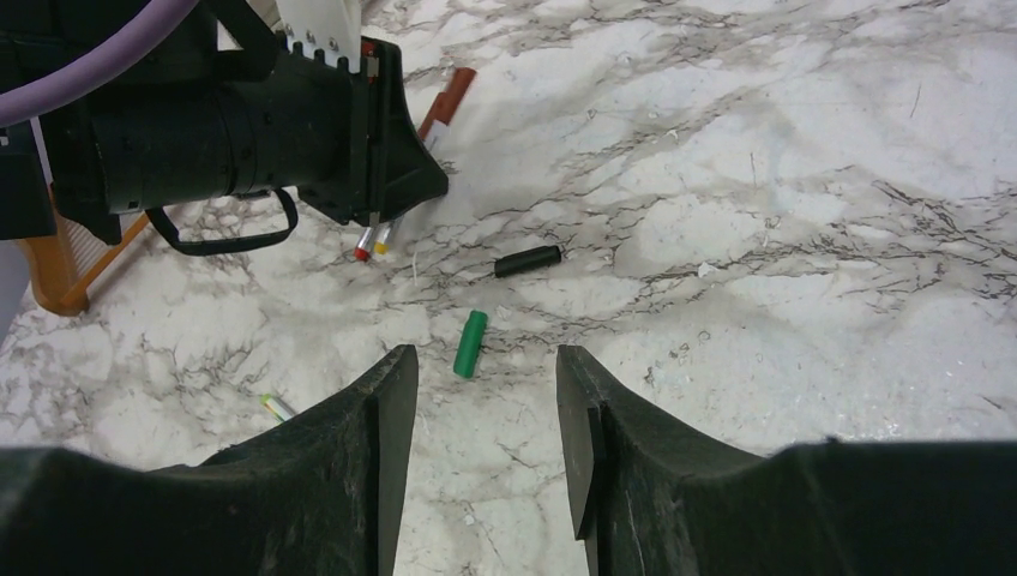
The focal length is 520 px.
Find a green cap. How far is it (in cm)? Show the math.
Location: (471, 339)
Endpoints: (462, 376), (478, 310)
Size in pixels = √((478 - 462)² + (376 - 310)²) = 68 px
True size ≈ 4.1 cm
Distance from the camera = focal length × true size / size in pixels = 520 × 4.1 / 68 = 31.4 cm
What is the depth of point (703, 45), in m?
0.33
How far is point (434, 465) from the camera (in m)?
0.32
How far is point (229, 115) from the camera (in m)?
0.22
